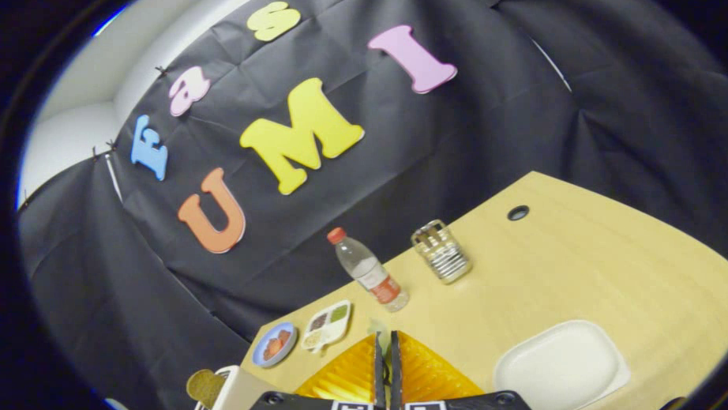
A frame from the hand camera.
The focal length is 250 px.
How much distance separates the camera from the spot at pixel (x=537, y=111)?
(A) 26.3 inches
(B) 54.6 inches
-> (A)
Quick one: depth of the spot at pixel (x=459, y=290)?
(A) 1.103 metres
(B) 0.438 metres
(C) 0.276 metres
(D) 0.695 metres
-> (B)
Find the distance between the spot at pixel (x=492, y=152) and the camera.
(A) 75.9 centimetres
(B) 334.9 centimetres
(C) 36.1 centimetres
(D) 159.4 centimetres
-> (A)
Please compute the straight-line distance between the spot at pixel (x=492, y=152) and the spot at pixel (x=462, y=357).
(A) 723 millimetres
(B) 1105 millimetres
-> (A)
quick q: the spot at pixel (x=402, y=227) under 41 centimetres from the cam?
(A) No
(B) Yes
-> (A)
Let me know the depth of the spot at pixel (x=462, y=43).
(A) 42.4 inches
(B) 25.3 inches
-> (B)
